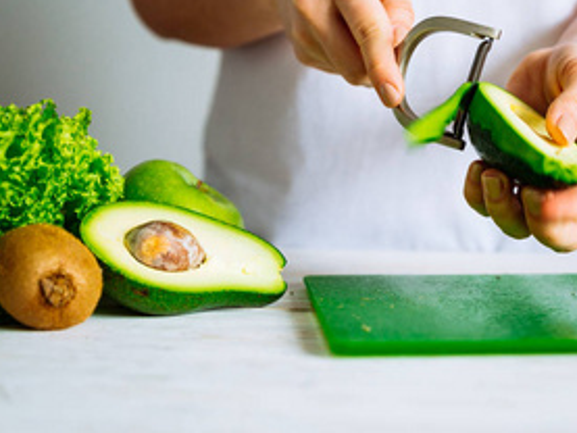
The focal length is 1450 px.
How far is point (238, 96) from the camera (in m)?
1.095
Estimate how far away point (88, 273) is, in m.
0.702
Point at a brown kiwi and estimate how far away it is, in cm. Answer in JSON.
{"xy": [44, 277], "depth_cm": 69.3}
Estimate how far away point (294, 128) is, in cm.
105.3
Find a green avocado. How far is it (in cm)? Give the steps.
Location: (180, 259)
Edge pixels: (82, 238), (284, 282)
Span in the image = √((284 − 82)² + (282 − 238)²) = 207 px
Physical span ≈ 10.5 cm
Depth = focal length × physical span / span in the image = 1450 × 10.5 / 207 = 73.6 cm
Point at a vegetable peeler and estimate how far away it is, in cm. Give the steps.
Location: (473, 75)
Edge pixels: (438, 142), (455, 17)
Span in the image = √((455 − 438)² + (142 − 17)²) = 126 px
Physical span ≈ 7.0 cm
Depth = focal length × physical span / span in the image = 1450 × 7.0 / 126 = 80.6 cm
